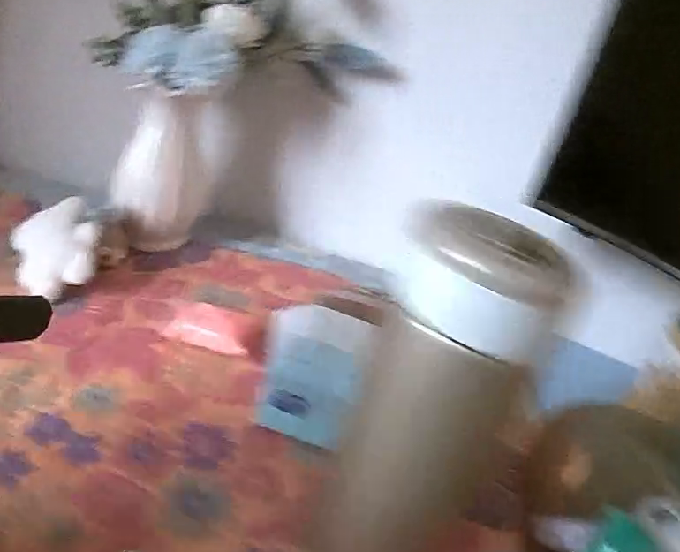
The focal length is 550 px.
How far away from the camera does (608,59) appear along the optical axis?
0.41 meters

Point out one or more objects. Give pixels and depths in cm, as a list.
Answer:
- quilt [127, 441]: 30.4 cm

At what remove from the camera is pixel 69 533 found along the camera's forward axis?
0.24 m

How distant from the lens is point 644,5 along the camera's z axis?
1.253 ft

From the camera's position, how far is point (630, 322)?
0.60m

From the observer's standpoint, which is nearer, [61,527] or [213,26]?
[61,527]

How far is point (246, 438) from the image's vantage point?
0.34 m

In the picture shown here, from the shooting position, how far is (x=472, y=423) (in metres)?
0.19

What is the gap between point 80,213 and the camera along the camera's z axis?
435mm

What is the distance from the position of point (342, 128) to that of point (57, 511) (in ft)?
1.51

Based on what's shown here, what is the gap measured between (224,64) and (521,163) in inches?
12.43

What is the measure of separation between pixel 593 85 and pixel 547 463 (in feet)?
1.06

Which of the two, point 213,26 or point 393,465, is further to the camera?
point 213,26

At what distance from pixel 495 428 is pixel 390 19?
18.05 inches

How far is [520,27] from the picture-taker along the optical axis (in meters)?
0.50

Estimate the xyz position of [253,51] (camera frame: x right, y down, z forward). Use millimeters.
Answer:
(-81, -220, 490)

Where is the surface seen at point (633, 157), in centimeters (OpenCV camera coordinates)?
(26.1, -12.2, 43.9)

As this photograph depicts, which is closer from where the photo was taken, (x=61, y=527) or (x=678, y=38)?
(x=61, y=527)
